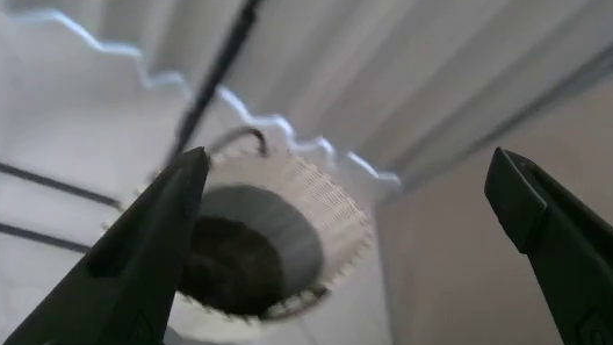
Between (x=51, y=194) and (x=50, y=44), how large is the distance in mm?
512

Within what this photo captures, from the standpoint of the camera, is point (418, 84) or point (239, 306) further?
point (418, 84)

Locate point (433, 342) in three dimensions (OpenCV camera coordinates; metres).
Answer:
(0.393, 0.522, 1.150)

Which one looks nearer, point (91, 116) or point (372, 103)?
point (91, 116)

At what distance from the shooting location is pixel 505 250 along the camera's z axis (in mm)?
1075

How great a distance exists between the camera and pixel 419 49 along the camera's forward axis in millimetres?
1225

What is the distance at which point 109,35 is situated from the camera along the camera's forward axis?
4.040ft

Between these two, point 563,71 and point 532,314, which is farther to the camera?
point 563,71

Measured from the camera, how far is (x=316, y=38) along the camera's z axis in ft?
3.87

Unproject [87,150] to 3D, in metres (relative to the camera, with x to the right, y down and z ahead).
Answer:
(-0.601, -0.061, 1.054)

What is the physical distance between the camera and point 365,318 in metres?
1.24

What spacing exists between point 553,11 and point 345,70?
0.66m

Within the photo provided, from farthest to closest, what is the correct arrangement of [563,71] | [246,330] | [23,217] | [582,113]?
[563,71]
[582,113]
[23,217]
[246,330]

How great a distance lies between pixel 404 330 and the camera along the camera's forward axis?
124.8cm

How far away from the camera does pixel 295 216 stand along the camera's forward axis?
0.95m

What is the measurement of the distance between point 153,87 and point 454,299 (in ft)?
3.90

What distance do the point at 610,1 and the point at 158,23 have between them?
1.36 meters

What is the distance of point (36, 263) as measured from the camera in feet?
2.81

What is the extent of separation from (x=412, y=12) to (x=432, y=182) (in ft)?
2.02

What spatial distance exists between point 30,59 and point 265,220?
0.83 m

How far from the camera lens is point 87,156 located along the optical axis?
104.4cm

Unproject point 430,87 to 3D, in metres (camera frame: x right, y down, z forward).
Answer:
(0.443, -0.305, 1.328)

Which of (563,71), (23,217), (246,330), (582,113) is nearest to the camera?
(246,330)
